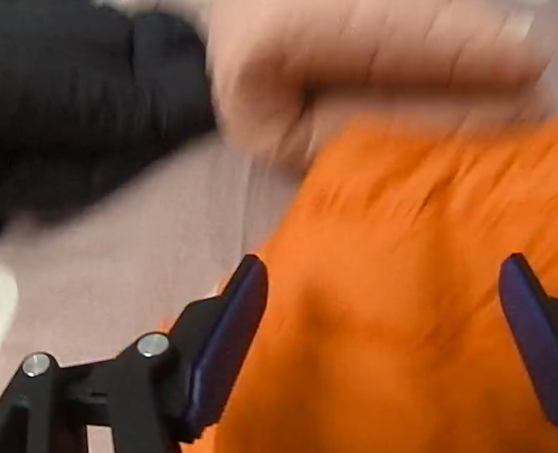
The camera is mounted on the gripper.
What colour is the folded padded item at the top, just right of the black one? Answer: It is a peach or pale pinkish-orange colour.
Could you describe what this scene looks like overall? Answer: Three soft, padded items that look like garments lie on a pale pinkish fabric surface: one black, one peach and one bright orange. The two dark fingers of a gripper reach in from the bottom and right, and the picture is somewhat blurry.
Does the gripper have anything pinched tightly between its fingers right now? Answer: No, its fingers are spread wide apart over the orange fabric, and nothing looks pinched between them.
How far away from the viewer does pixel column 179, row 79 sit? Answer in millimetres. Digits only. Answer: 285
